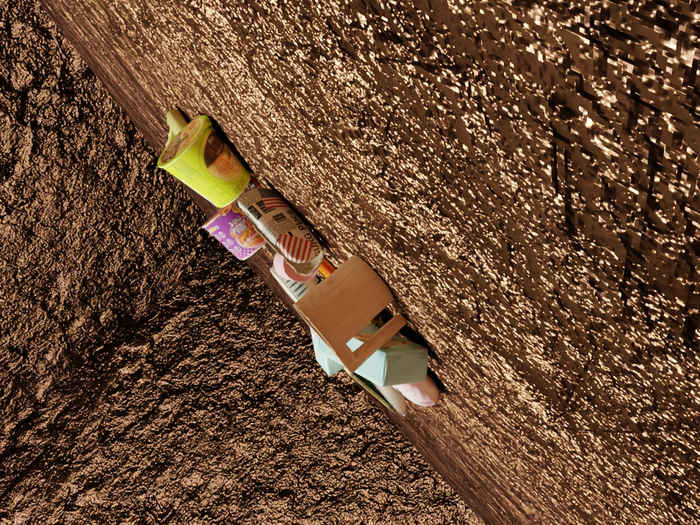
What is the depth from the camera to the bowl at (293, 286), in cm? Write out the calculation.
Edges: (271, 267), (299, 299)
Physical size parallel to the image plane ≈ 9.0 cm
Apparent size = sqrt((299 - 271)^2 + (299 - 267)^2) = 43 px
Focal length ≈ 670 px
Distance from the camera = focal length * physical size / apparent size = 670 * 9.0 / 43 = 140.2 cm
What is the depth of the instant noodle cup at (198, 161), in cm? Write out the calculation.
Edges: (177, 132), (238, 197)
Physical size parallel to the image plane ≈ 14.5 cm
Apparent size = sqrt((238 - 177)^2 + (197 - 132)^2) = 89 px
Distance from the camera = focal length * physical size / apparent size = 670 * 14.5 / 89 = 109.2 cm
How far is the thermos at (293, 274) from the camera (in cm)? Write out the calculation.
Edges: (274, 257), (314, 278)
Physical size parallel to the image plane ≈ 8.4 cm
Apparent size = sqrt((314 - 274)^2 + (278 - 257)^2) = 45 px
Distance from the camera = focal length * physical size / apparent size = 670 * 8.4 / 45 = 125.1 cm
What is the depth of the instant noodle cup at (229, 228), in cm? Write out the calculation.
Edges: (215, 212), (252, 255)
Physical size parallel to the image plane ≈ 10.4 cm
Apparent size = sqrt((252 - 215)^2 + (255 - 212)^2) = 57 px
Distance from the camera = focal length * physical size / apparent size = 670 * 10.4 / 57 = 122.2 cm
